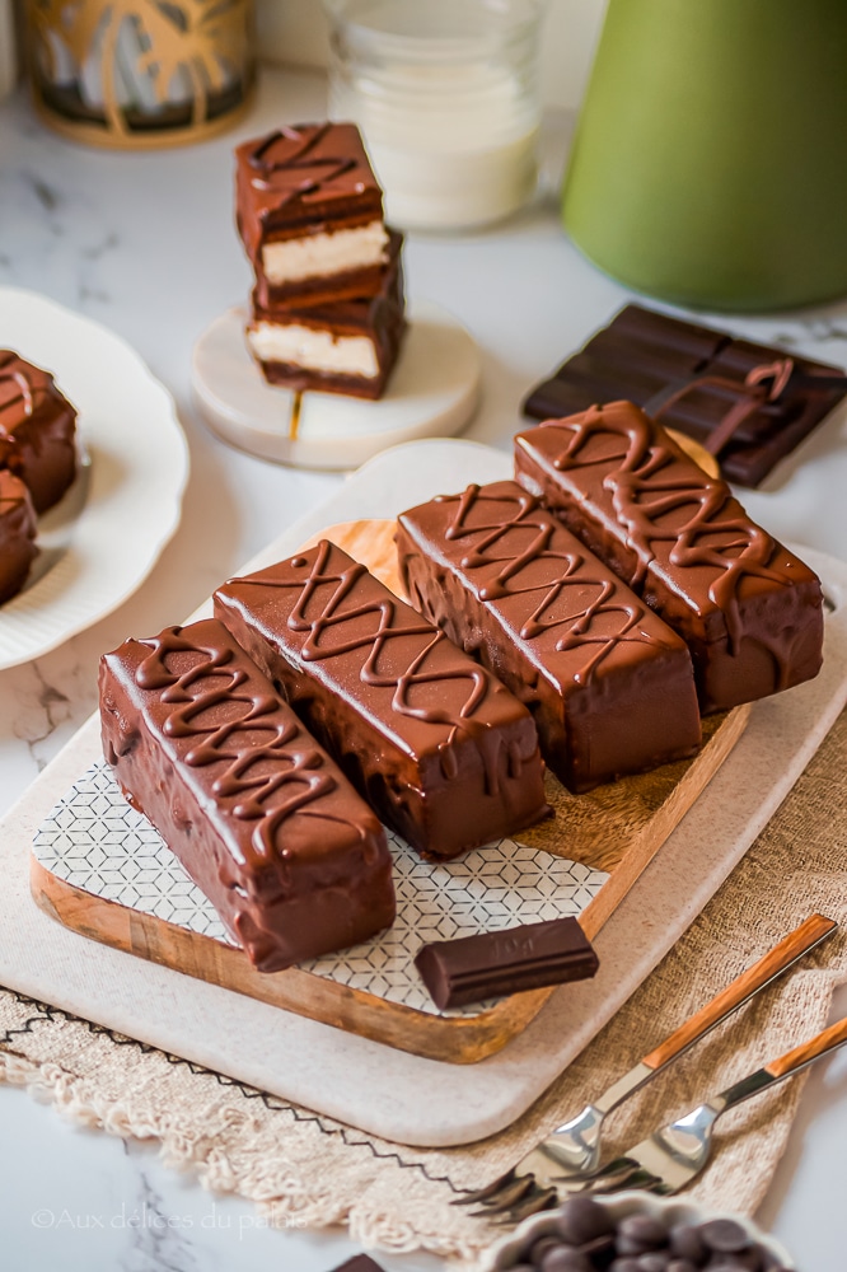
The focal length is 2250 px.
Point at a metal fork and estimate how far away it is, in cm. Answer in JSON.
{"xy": [586, 1128], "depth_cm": 53.0}
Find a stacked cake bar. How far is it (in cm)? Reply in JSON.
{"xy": [319, 261], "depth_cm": 73.9}
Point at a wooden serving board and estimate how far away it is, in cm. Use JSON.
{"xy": [433, 896], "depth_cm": 56.9}
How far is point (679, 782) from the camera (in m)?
0.602
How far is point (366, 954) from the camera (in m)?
0.554
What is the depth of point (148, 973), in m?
0.568
